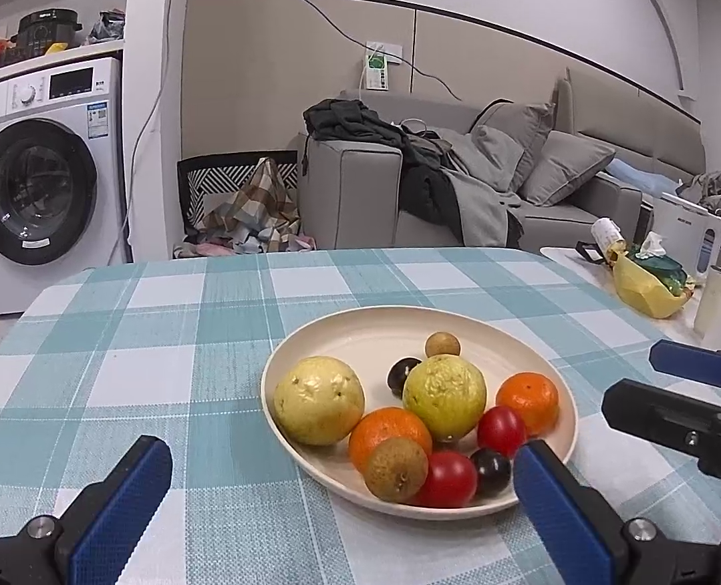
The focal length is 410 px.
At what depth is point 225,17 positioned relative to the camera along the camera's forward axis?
1509 millimetres

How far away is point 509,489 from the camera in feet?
0.731

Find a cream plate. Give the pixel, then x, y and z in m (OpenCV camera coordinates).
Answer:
[353, 340], at (-0.006, 0.042, 0.365)

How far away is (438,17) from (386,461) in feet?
7.366

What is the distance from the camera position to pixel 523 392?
26.9 centimetres

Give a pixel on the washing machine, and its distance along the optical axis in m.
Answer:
[39,183], 1.103 m

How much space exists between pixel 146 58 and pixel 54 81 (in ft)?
1.130

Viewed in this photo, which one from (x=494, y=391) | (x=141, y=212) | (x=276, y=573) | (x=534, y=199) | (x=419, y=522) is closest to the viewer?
(x=276, y=573)

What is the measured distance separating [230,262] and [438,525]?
44.3 cm

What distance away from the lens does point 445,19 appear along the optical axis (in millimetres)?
1791

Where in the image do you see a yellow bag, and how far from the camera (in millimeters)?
(647,283), 729 millimeters

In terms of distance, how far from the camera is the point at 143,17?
102.5 centimetres

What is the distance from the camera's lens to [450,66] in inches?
74.78

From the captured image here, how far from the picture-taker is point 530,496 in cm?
9.5

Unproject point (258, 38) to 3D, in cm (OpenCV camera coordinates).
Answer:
(-45.1, -118.6, 159.9)

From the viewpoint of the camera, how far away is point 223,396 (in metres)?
0.298

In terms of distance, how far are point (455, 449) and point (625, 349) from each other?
11.49 inches

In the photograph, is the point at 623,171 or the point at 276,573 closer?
the point at 276,573

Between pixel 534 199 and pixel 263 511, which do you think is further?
pixel 534 199

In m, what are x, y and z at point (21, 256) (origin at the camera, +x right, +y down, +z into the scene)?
(-1.219, -0.161, 1.114)
